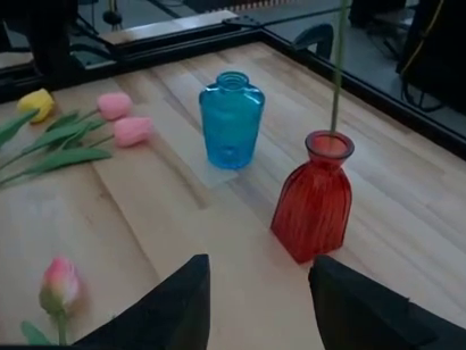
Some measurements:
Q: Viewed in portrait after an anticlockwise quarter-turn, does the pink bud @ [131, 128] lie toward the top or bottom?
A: Bottom
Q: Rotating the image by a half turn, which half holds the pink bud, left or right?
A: Right
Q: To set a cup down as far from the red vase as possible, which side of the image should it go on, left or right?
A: Left
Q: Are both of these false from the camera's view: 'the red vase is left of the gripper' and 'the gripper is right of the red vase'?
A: Yes
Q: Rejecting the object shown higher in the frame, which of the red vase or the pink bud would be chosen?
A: The red vase
